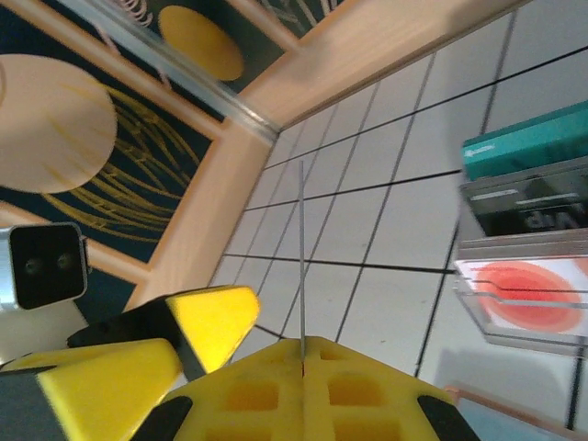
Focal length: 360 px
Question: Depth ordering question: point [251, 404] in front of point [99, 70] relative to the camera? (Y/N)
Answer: Y

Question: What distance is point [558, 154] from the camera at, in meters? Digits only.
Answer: 0.206

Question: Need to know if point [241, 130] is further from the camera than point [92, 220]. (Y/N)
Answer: Y

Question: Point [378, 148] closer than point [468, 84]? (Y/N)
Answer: N

